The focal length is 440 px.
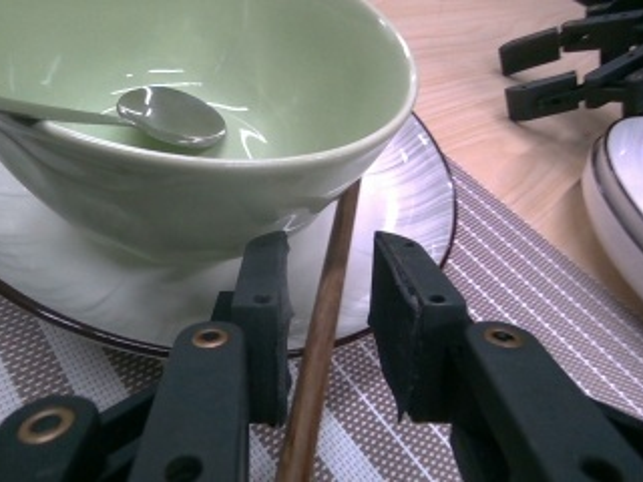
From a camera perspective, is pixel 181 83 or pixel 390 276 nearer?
pixel 390 276

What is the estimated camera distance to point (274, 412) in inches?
2.82

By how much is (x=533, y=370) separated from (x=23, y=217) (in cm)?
14.0

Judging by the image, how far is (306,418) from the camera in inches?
2.90

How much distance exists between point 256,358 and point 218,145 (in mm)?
115

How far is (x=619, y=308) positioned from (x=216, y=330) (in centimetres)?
20.9

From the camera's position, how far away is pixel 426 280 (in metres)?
0.08

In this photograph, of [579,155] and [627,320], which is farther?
[579,155]

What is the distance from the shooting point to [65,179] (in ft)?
0.27

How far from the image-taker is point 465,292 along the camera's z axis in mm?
182

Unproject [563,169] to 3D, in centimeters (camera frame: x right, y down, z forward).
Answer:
(14.9, -4.4, 28.0)

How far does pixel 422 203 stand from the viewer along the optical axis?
173 millimetres

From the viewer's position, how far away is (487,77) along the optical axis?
1.109 feet

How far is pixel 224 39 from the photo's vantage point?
167 mm

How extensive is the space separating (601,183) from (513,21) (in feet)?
1.07

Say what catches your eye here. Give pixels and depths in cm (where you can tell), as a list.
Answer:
- metal spoon (167,115)
- green bowl (163,189): 8.2 cm
- brown chopstick (328,302): 9.6 cm
- white plate (13,250): 11.5 cm

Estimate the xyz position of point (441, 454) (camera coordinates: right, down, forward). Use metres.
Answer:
(0.036, 0.065, 0.134)

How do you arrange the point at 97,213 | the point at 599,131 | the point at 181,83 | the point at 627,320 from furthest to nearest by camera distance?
1. the point at 599,131
2. the point at 627,320
3. the point at 181,83
4. the point at 97,213
